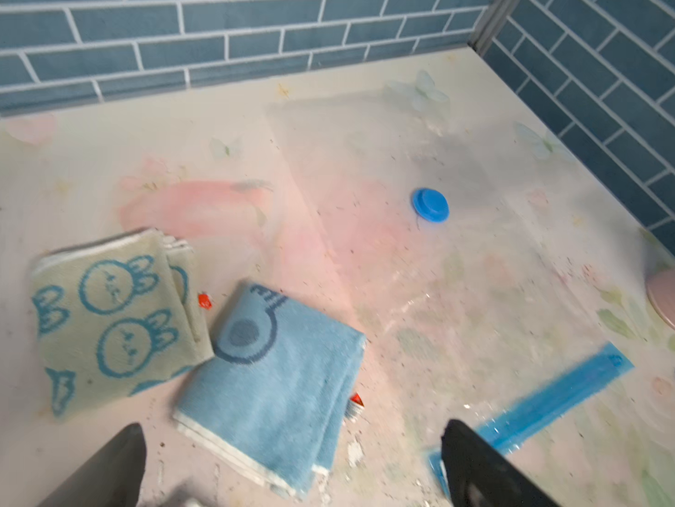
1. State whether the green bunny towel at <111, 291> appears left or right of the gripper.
left
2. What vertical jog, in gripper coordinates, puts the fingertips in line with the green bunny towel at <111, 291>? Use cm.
7.2 cm down
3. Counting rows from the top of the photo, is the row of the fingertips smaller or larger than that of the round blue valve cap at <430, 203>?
larger
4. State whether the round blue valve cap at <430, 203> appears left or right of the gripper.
right
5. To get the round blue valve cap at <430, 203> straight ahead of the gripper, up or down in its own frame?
down
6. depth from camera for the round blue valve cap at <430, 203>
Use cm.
42.1 cm
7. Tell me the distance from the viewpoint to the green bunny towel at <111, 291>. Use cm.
28.6 cm
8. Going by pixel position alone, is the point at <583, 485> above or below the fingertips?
below
